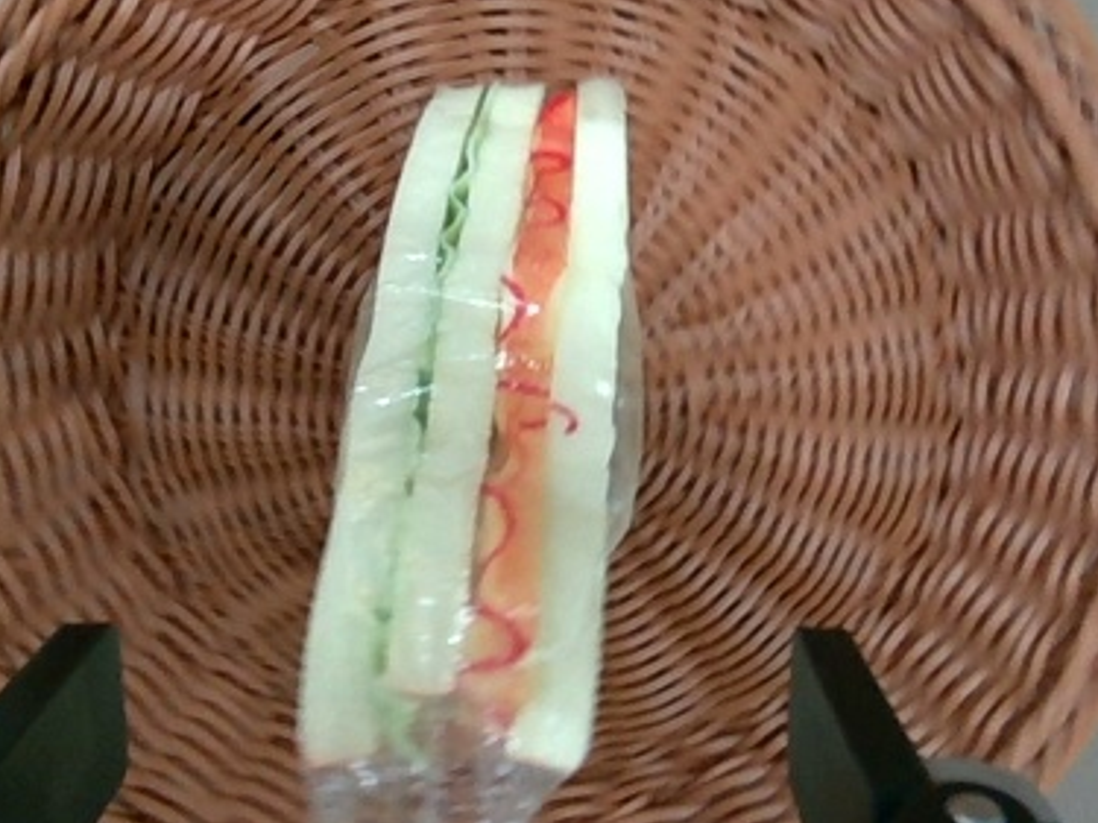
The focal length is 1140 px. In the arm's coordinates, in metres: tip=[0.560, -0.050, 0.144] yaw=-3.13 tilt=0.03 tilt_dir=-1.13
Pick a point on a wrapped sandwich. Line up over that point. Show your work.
Wrapped sandwich: at (475, 475)
Spot straight below the gripper: (479, 564)
Offset right in the image ≈ -0.002 m
Offset up in the image ≈ 0.012 m
Image right, in the arm's axes = (cos(yaw), sin(yaw)) = (cos(-3.13), sin(-3.13)) = (-1.000, -0.012)
Image up, in the arm's axes = (-sin(yaw), cos(yaw)) = (0.012, -1.000)
Move = offset right * image right + offset up * image up = -0.002 * (-1.000, -0.012) + 0.012 * (0.012, -1.000) = (0.002, -0.012) m
Goal = tip + move = (0.560, -0.050) + (0.002, -0.012) = (0.562, -0.062) m
Distance to move = sqrt(0.002^2 + (-0.012)^2) = 0.012 m
Already lined up (within 0.02 m)? 0.012 < 0.02, so yes
